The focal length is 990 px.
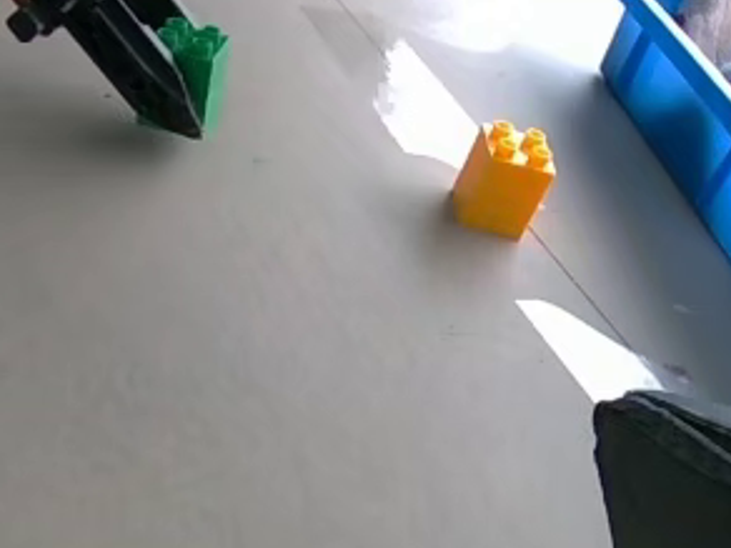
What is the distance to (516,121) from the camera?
0.56 metres

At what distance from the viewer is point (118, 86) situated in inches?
16.19

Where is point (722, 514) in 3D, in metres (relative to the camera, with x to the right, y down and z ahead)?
(0.027, 0.019, 0.080)

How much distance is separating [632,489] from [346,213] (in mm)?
339

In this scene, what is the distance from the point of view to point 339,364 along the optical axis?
1.160 ft

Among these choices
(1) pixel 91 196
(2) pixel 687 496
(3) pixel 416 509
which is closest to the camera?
(2) pixel 687 496

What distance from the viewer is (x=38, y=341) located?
1.019 feet

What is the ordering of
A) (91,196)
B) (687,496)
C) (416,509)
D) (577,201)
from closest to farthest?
(687,496)
(416,509)
(91,196)
(577,201)

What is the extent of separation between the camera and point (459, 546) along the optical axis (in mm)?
305

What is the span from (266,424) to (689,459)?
241 mm

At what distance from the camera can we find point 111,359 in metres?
0.32

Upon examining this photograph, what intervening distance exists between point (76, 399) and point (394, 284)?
0.15m

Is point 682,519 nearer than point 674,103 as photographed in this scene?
Yes

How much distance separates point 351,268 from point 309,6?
245mm

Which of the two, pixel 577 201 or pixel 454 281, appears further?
pixel 577 201

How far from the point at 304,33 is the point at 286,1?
4.3 centimetres

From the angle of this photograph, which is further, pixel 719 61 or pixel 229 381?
pixel 719 61

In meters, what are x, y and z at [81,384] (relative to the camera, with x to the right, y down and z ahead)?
(-0.090, 0.035, 0.303)

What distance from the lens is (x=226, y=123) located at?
45.2 centimetres

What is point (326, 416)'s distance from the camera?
0.33m

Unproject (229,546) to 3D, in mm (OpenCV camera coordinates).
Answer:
(-39, 77, 275)

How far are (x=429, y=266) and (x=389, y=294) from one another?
31mm

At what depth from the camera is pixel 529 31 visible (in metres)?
0.67
